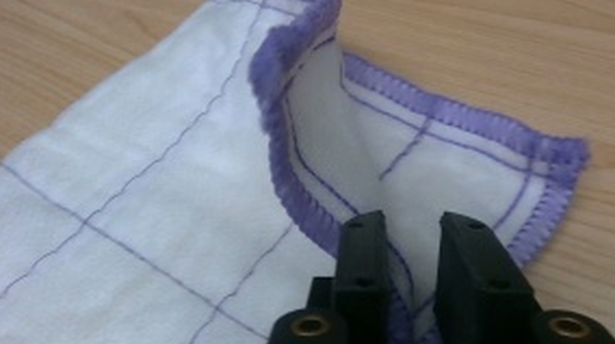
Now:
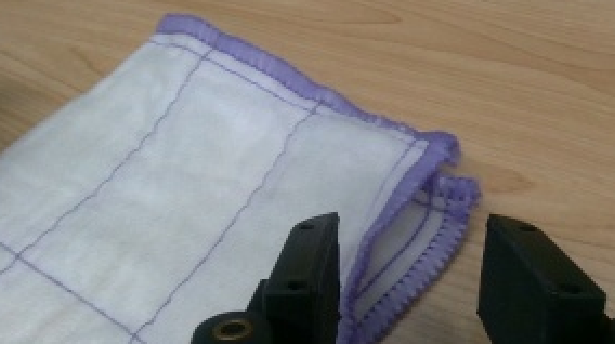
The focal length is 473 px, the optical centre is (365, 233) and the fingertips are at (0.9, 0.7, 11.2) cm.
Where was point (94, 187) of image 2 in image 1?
[161, 150]
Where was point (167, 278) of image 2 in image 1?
[250, 247]
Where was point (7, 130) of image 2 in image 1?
[61, 94]
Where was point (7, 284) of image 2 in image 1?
[76, 251]
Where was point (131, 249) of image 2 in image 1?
[207, 216]
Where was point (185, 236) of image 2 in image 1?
[265, 204]
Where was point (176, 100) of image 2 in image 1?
[241, 59]
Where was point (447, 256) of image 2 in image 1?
[553, 224]
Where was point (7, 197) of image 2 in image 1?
[69, 161]
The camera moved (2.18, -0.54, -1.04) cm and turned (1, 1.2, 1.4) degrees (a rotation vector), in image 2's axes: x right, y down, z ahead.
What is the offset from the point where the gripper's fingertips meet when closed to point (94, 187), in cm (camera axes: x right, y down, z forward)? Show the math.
In image 1: (161, 150)
Lens distortion: small
Corrected for the turn = (161, 150) rotated by (-1, -1.2, -1.4) degrees = (148, 163)
Shift in x = 148 − 94 = 54 px
Pixels from centre = 148 − 365 = -217 px
Depth = (focal length × move right − pixels from centre × move ahead) ÷ shift = (473 × 2.18 − (-217) × (-1.04)) ÷ 54 = (1031.14 − 225.68) ÷ 54 = 805.46 ÷ 54 = 14.9 cm
Right of the camera = (x − centre x) × depth ÷ focal length = (94 − 365) × 14.9 ÷ 473 = -8.5 cm
Down from the camera = (y − centre y) × depth ÷ focal length = (187 − 233) × 14.9 ÷ 473 = -1.4 cm
Offset = (right, down, depth) − fingertips = (-8.5, -1.4, 14.9) − (0.9, 0.7, 11.2) = (-9.4, -2.1, 3.7) cm
If I closed now, would that point be between the fingertips? no
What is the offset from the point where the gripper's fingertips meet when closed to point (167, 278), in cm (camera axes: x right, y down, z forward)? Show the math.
In image 1: (250, 247)
Lens distortion: small
Corrected for the turn = (250, 247) rotated by (-1, -1.2, -1.4) degrees = (240, 258)
Shift in x = 240 − 167 = 73 px
Pixels from centre = 240 − 365 = -125 px
Depth = (focal length × move right − pixels from centre × move ahead) ÷ shift = (473 × 2.18 − (-125) × (-1.04)) ÷ 73 = (1031.14 − 130) ÷ 73 = 901.14 ÷ 73 = 12.3 cm
Right of the camera = (x − centre x) × depth ÷ focal length = (167 − 365) × 12.3 ÷ 473 = -5.1 cm
Down from the camera = (y − centre y) × depth ÷ focal length = (278 − 233) × 12.3 ÷ 473 = 1.2 cm
Offset = (right, down, depth) − fingertips = (-5.1, 1.2, 12.3) − (0.9, 0.7, 11.2) = (-6.0, 0.5, 1.1) cm
If I closed now, would that point be between the fingertips? no
